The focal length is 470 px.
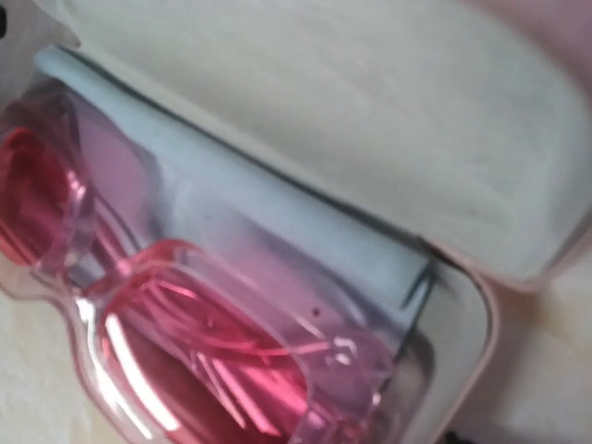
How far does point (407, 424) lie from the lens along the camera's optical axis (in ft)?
0.320

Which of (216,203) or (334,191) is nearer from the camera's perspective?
(334,191)

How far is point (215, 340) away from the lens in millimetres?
98

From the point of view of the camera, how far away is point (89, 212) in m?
0.116

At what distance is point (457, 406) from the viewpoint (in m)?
0.095

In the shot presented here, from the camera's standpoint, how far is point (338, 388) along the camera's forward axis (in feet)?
0.286

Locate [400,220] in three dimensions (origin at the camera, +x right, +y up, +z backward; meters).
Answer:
(0.020, 0.000, -0.087)

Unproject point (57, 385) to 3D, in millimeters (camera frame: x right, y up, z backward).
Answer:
(-83, -58, -152)

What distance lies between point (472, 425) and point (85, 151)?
0.391 feet

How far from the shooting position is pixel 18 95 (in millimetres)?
175

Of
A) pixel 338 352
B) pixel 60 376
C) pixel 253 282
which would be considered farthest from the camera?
pixel 60 376

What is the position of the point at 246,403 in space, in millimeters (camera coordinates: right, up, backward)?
(-9, -37, -93)

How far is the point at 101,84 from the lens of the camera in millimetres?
122

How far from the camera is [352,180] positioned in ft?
0.293

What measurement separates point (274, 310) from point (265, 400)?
0.061 feet

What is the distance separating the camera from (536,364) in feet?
0.292

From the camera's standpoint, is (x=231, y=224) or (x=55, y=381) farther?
(x=55, y=381)

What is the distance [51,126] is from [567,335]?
0.459 feet

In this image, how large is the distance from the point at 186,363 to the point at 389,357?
0.045m

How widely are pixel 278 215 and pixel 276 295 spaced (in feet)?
0.081

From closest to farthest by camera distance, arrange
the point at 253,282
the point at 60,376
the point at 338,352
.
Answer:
the point at 338,352, the point at 253,282, the point at 60,376

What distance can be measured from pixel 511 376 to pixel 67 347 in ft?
0.447

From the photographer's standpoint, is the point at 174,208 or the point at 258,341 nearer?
the point at 258,341
